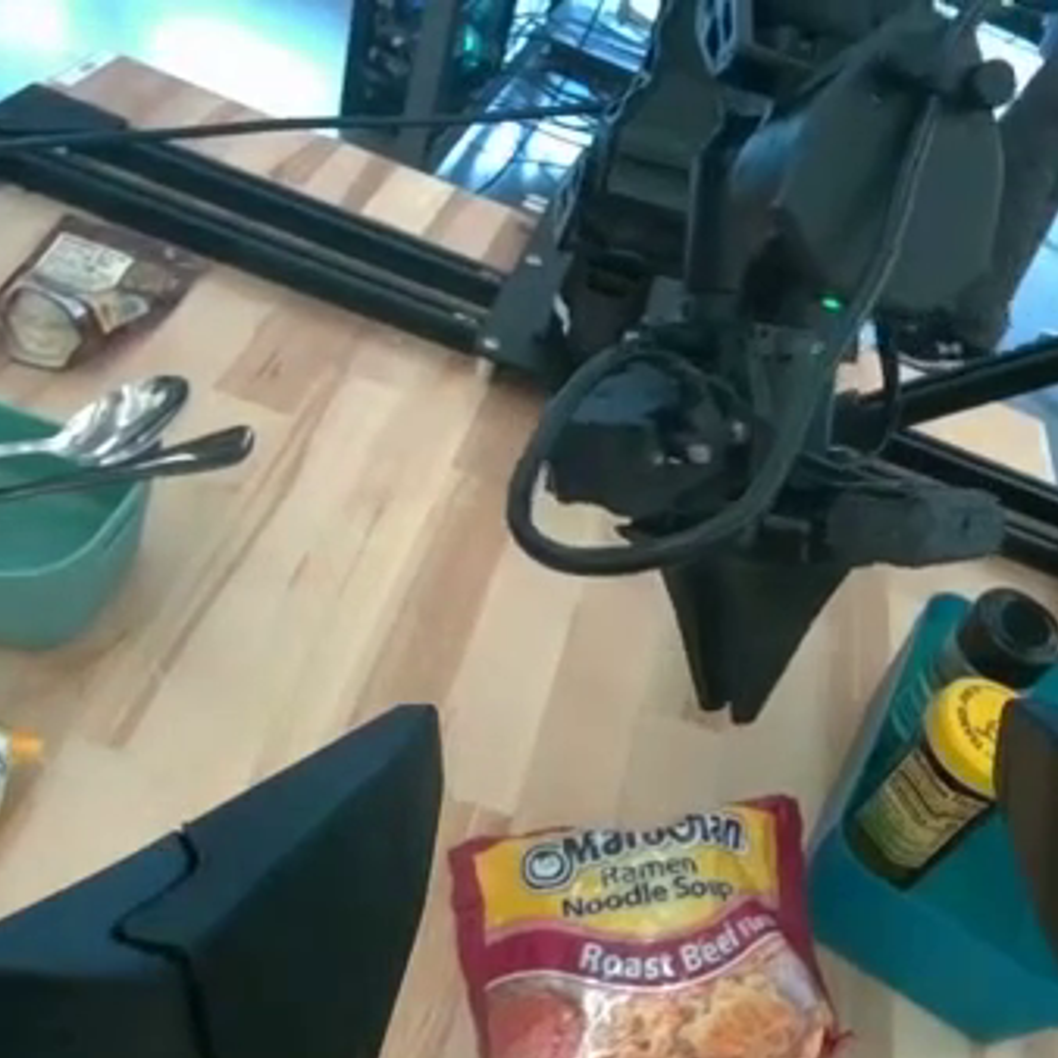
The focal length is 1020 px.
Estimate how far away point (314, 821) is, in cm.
7.5
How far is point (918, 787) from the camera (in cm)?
40.6
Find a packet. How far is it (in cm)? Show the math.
Position in the image: (640, 937)
Endpoints: (468, 995), (810, 931)
Apparent size = √((810 - 468)² + (995 - 931)²) = 348 px
Physical size ≈ 13.6 cm
Distance from the camera = focal length × physical size / apparent size = 1020 × 13.6 / 348 = 39.9 cm
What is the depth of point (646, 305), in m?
0.597
